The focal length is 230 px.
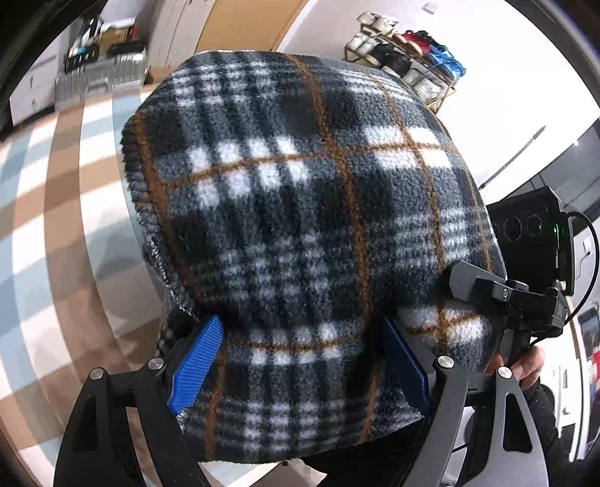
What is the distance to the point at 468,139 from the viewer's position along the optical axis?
0.914 meters

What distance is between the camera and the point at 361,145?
0.101 meters

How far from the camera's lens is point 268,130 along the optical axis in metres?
0.098

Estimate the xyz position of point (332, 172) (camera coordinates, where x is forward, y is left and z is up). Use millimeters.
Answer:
(99, -14, 37)

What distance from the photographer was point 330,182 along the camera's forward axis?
98mm

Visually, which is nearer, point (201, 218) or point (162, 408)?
point (162, 408)

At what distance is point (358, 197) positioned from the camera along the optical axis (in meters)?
0.100

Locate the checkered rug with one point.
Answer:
(56,232)

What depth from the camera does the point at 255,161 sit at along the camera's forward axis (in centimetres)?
9.5

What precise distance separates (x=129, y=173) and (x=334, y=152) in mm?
100

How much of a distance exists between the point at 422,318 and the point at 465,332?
0.094ft

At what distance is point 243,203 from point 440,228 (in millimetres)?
99

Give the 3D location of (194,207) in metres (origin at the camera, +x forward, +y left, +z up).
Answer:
(0.091, 0.046, 0.020)

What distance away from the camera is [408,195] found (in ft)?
0.333

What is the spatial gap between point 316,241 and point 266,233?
0.022 metres

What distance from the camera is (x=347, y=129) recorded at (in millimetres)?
101
